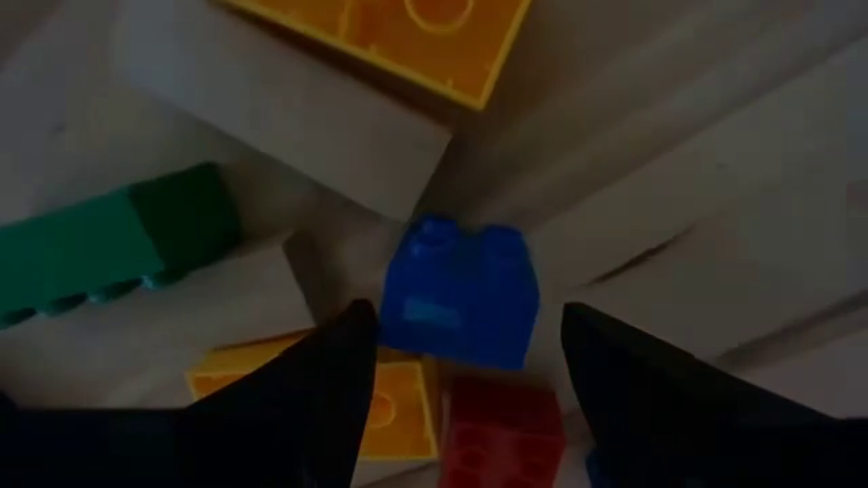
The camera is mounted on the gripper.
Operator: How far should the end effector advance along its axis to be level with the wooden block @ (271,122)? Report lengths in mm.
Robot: 5
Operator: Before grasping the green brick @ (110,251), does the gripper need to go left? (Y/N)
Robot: Y
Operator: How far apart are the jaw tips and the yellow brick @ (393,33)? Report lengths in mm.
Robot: 68
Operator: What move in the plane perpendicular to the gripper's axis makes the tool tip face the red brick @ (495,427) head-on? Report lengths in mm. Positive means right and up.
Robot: (+6, -31)
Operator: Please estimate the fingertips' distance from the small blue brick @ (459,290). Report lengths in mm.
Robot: 24
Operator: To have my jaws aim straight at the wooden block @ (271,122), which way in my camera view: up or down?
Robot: up
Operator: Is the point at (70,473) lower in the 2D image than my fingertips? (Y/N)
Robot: Y
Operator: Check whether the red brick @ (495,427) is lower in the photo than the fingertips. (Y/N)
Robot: Y
